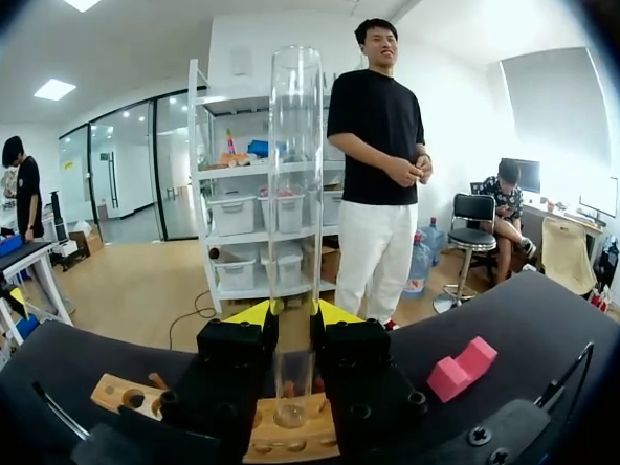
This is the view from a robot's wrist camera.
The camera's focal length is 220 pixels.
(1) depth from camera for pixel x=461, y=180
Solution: Somewhere near 78.1 inches.
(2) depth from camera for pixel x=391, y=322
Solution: Somewhere near 48.2 inches.
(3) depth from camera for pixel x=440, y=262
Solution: Somewhere near 80.3 inches.
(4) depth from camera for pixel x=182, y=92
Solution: Somewhere near 90.9 inches.
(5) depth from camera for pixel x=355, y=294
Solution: Somewhere near 40.0 inches.
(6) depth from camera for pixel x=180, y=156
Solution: Somewhere near 103.8 inches.
